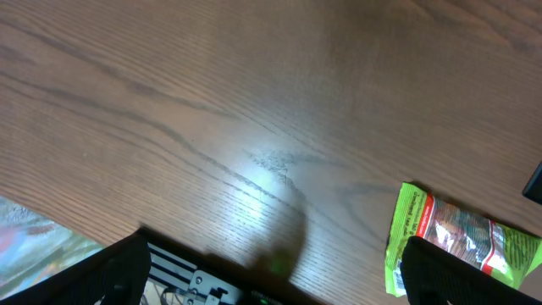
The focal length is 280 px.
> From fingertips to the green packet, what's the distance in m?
Around 0.321 m to the green packet.
